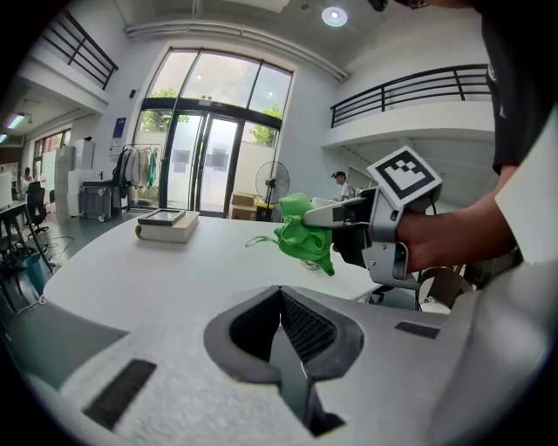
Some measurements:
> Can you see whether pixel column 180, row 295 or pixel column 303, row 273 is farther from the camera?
pixel column 303, row 273
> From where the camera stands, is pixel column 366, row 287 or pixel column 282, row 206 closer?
pixel column 282, row 206
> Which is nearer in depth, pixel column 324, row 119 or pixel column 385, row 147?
pixel column 385, row 147
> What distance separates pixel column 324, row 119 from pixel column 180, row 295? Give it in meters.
4.377 m
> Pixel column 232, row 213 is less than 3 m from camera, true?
yes
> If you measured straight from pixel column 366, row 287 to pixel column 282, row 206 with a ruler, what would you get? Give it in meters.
0.300 m
